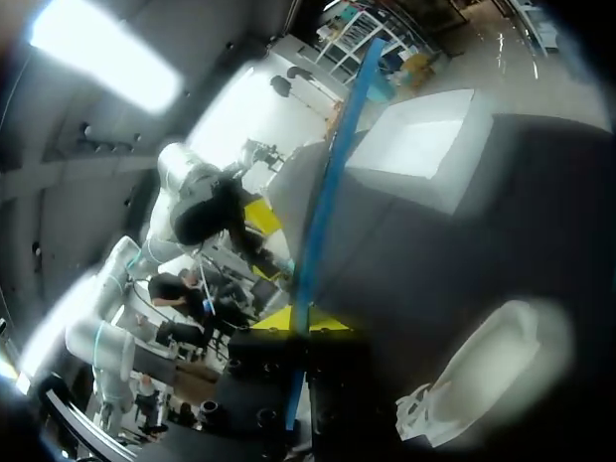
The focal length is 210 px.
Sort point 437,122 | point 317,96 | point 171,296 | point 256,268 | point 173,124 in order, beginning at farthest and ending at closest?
point 317,96 → point 173,124 → point 171,296 → point 437,122 → point 256,268

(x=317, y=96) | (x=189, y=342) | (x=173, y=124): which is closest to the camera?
(x=189, y=342)

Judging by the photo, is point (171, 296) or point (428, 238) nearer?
point (428, 238)

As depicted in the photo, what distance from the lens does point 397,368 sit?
26.7 cm

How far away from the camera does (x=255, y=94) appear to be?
12.014 feet

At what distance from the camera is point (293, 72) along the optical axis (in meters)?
3.620

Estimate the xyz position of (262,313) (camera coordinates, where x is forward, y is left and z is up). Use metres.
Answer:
(1.870, 0.430, -0.789)

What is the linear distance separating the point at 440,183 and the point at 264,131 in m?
4.322

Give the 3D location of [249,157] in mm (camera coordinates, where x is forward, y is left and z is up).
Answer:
(1425, 422, 536)

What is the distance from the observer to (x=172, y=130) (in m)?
3.320

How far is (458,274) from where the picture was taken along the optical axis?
0.272 metres

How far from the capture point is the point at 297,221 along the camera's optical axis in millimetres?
1035

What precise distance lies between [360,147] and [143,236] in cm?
469.0

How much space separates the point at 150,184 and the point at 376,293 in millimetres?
4583

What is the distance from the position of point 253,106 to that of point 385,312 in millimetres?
4535

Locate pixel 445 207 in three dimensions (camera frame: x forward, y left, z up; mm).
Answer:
(333, -260, 45)

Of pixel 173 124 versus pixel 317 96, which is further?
pixel 317 96

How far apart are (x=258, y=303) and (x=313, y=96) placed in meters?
4.269

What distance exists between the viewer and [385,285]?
1.310ft

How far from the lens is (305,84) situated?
151.32 inches

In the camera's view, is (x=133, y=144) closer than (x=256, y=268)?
No

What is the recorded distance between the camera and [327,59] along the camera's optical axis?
3.657 meters

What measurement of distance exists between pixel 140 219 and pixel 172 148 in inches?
173.28
